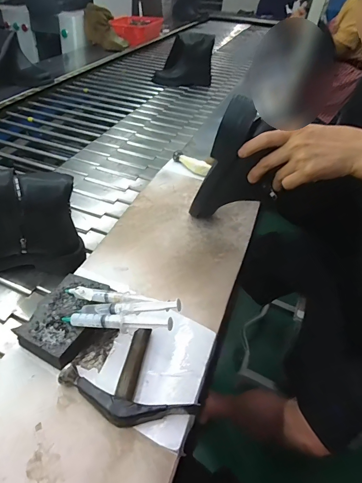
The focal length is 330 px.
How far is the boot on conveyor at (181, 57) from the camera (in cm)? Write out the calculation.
Edge pixels: (151, 79), (211, 78)
Real span ≈ 28.0 cm
Span in pixels = √((211 − 151)² + (79 − 78)²) = 60 px
Depth = focal length × real span / span in pixels = 330 × 28.0 / 60 = 154.0 cm
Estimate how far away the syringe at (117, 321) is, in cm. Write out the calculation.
Edge pixels: (62, 319), (173, 322)
Real span ≈ 14.0 cm
Span in pixels = √((173 − 62)² + (322 − 319)²) = 111 px
Depth = focal length × real span / span in pixels = 330 × 14.0 / 111 = 41.6 cm
